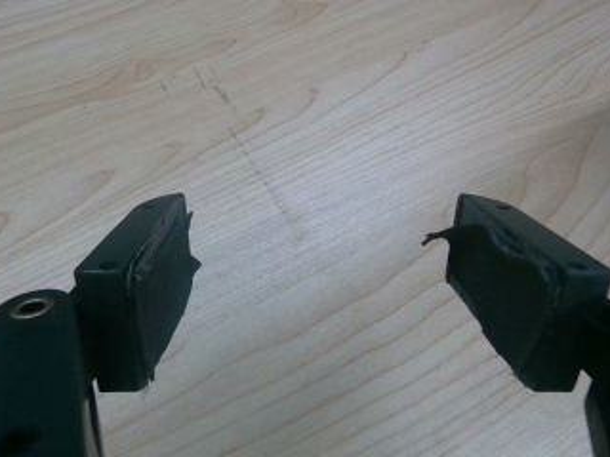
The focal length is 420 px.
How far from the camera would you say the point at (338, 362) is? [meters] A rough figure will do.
0.16 meters
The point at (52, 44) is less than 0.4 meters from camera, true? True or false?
True
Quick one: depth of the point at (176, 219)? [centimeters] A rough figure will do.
10 centimeters
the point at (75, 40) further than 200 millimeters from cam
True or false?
True
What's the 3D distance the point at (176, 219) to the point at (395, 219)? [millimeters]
124 millimeters
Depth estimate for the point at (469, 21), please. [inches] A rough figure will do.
11 inches
